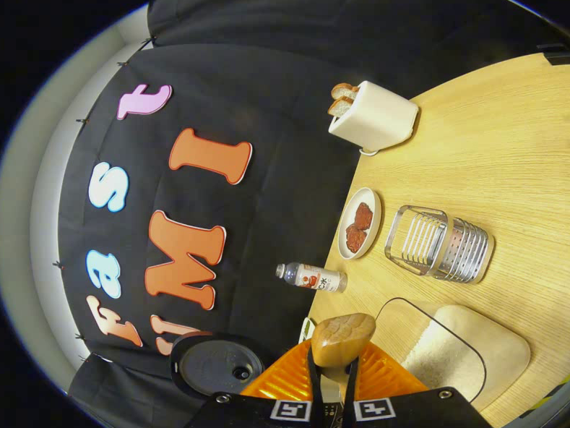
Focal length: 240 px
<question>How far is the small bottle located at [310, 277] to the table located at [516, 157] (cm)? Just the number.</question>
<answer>51.8</answer>
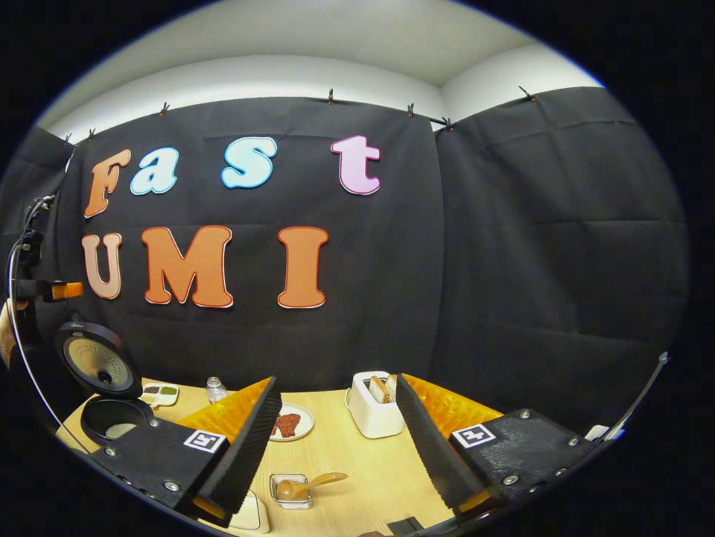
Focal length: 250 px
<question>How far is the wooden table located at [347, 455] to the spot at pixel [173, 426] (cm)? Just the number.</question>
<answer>61.3</answer>
